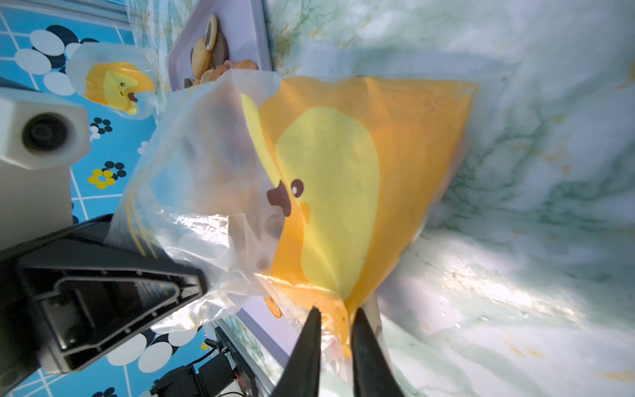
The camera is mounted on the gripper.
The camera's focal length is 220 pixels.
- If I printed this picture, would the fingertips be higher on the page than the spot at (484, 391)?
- yes
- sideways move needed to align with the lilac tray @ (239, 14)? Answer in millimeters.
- 80 mm to the left
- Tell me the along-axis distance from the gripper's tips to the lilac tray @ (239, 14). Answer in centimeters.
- 17 cm
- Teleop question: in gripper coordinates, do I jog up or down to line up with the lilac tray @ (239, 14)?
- up
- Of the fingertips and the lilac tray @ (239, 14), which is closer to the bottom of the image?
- the fingertips
